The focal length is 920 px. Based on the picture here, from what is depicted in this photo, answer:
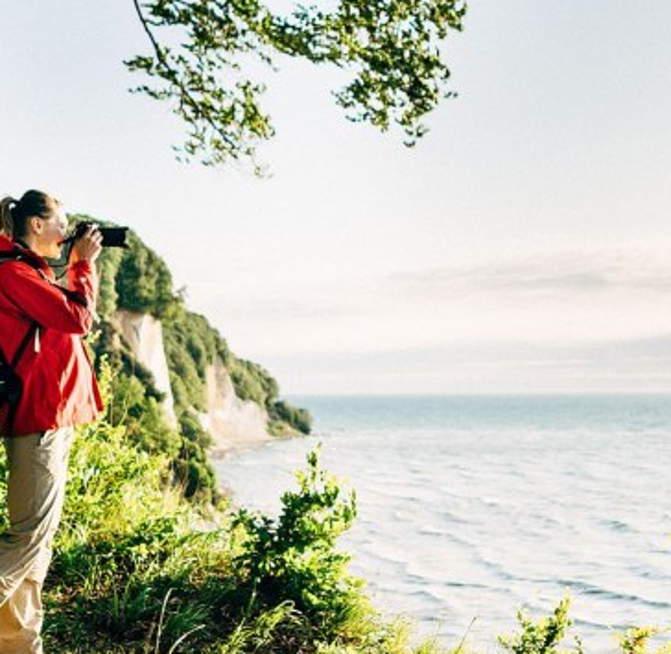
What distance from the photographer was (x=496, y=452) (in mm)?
77518

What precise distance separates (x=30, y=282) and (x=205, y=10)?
6.29 metres

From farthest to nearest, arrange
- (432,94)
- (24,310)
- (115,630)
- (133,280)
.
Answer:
(133,280) > (432,94) > (115,630) > (24,310)

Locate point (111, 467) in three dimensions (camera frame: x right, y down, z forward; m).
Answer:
(-1.57, 0.97, 6.52)

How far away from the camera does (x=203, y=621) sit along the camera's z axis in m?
5.42

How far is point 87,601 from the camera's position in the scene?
5.43 m

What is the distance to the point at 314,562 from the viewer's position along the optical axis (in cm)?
566

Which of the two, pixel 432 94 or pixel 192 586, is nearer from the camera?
pixel 192 586

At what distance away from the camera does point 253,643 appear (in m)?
5.34

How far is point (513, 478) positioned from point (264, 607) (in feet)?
153

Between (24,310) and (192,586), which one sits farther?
(192,586)

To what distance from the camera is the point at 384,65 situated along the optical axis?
8.58 m

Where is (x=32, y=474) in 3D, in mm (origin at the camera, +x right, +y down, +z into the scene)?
(-1378, 664, 4201)

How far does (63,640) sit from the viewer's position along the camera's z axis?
505cm

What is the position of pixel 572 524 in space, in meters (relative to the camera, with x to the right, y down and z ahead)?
(7.55, 6.24, 31.12)

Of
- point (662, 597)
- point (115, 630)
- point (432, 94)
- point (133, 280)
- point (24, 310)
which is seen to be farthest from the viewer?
point (133, 280)

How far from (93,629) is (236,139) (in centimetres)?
603

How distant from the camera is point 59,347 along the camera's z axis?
422cm

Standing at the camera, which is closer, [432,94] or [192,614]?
[192,614]

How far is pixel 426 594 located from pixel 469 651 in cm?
1373

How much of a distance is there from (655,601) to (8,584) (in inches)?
642

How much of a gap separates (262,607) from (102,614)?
930 mm

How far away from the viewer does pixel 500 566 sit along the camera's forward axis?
22336 mm
